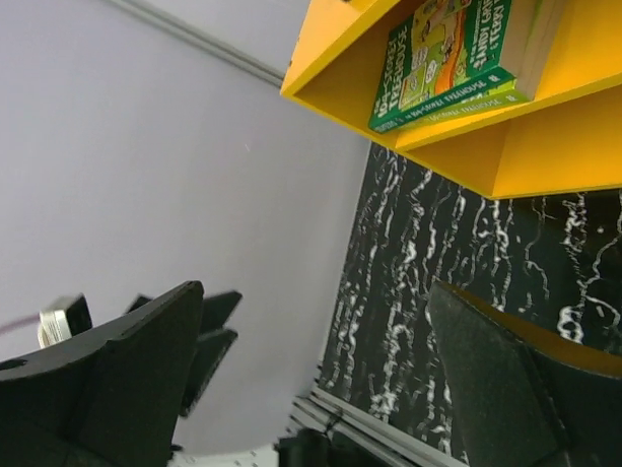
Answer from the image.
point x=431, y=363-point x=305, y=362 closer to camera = point x=431, y=363
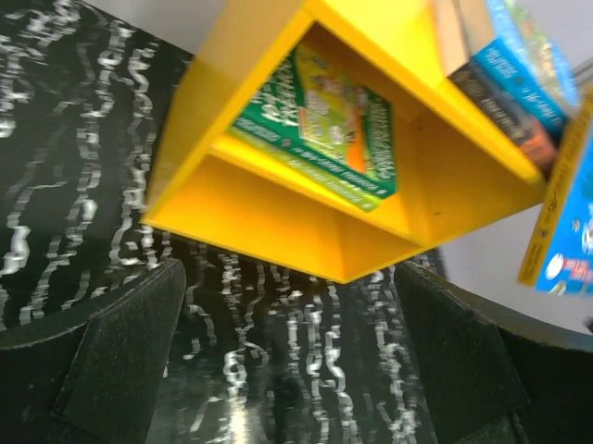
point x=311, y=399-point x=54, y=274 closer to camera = point x=54, y=274
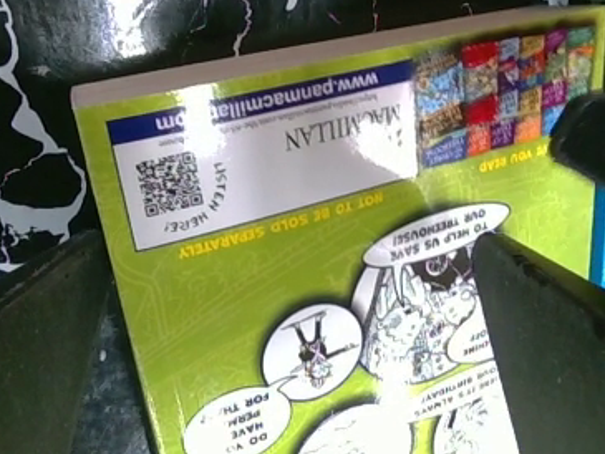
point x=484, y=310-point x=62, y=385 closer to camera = point x=62, y=385
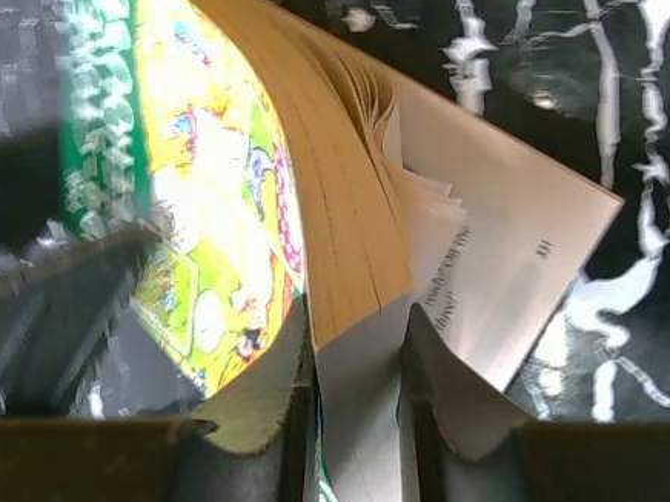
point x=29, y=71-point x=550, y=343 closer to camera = point x=550, y=343
